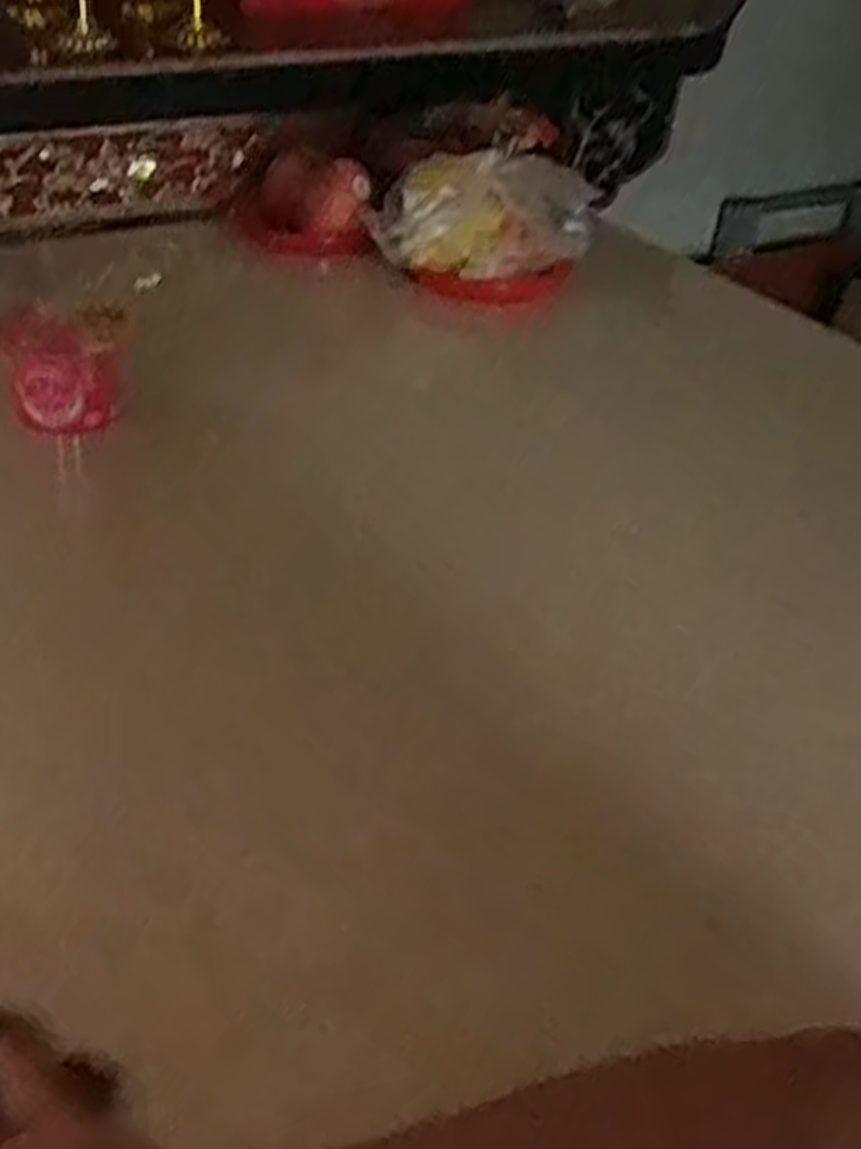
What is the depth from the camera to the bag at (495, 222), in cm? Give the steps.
Opposite edges: (369, 214), (589, 241)
Actual span parallel to the image plane ≈ 19.8 cm
Span in the image = sqrt((589 - 369)^2 + (241 - 214)^2) = 222 px
Focal length ≈ 1140 px
Distance from the camera = focal length * actual span / span in the image = 1140 * 19.8 / 222 = 101.7 cm
